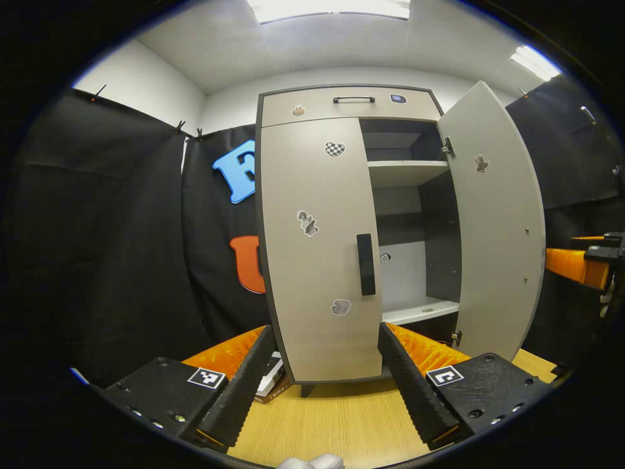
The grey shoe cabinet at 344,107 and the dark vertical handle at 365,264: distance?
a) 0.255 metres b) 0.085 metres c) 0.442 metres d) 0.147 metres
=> c)
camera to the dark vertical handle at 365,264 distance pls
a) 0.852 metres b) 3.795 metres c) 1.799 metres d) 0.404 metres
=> d)
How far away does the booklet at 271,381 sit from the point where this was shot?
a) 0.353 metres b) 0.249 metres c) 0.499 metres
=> c)
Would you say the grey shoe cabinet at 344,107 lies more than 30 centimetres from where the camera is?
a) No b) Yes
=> b)
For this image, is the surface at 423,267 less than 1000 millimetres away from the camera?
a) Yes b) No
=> a)
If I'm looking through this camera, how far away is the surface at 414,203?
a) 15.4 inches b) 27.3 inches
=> b)
